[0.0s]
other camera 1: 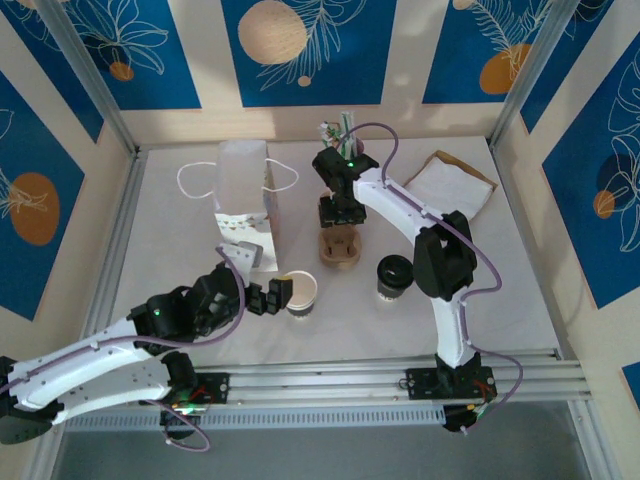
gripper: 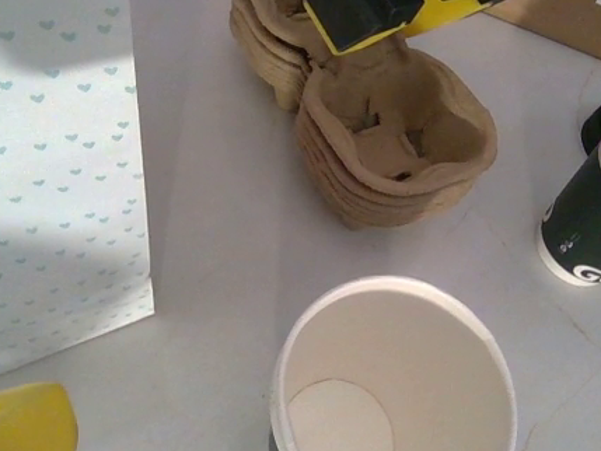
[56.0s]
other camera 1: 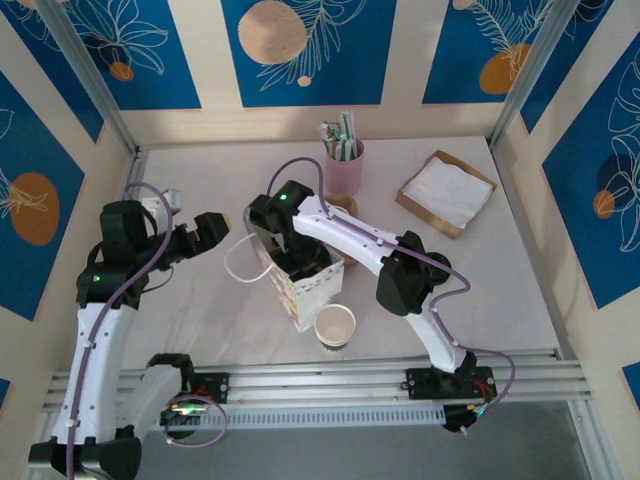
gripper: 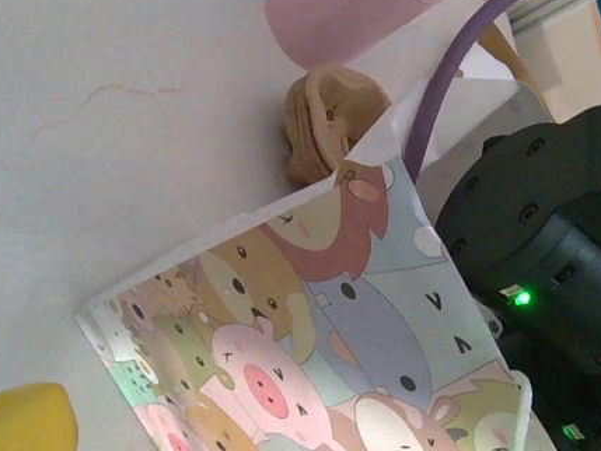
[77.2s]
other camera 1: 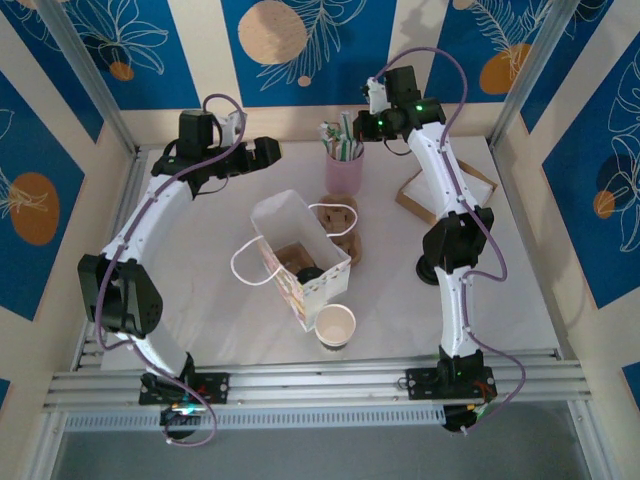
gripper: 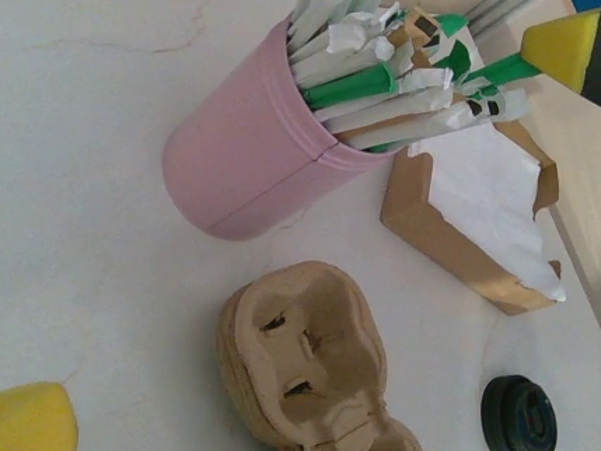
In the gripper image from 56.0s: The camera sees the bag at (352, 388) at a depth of 19.7 centimeters.
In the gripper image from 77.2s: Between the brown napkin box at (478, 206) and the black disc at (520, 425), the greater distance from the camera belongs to the brown napkin box.
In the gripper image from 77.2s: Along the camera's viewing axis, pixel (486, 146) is 62.2 centimeters out.
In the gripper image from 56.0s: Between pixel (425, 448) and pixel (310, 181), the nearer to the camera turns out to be pixel (425, 448).
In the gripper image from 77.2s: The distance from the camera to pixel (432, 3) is 71.4 centimeters.
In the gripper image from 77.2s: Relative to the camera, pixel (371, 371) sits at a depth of 37.3 centimeters.
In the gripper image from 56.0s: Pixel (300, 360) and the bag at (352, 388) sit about 2.3 centimeters from each other.
